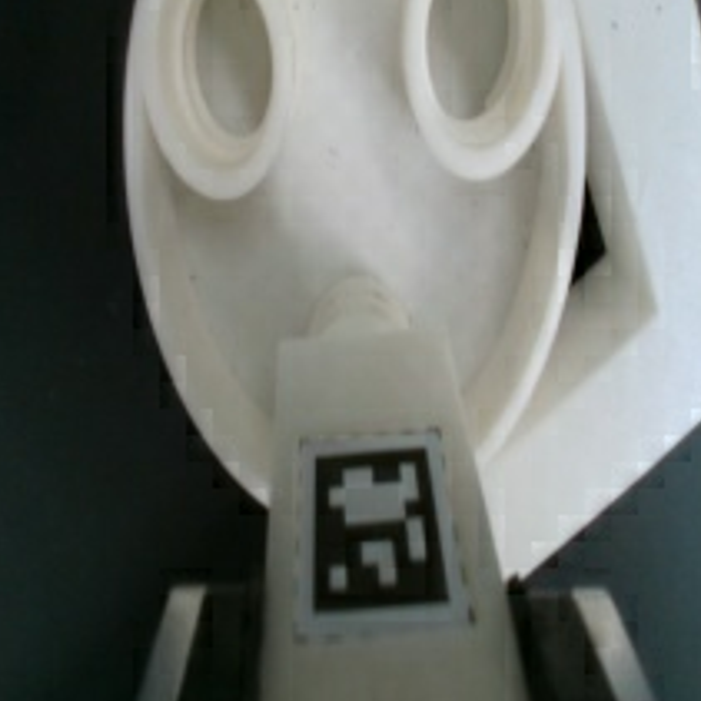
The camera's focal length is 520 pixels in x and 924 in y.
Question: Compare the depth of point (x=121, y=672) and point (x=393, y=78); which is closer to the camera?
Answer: point (x=393, y=78)

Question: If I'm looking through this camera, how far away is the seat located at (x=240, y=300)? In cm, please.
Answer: 14.2 centimeters

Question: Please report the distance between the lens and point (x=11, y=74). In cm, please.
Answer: 14.7 centimeters

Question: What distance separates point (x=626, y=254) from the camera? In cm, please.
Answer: 13.1 centimeters

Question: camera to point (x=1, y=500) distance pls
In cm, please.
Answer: 17.3 centimeters

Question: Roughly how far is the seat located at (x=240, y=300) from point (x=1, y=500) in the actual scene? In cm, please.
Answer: 9.7 centimeters

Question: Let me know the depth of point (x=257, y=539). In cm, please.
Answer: 17.2 centimeters

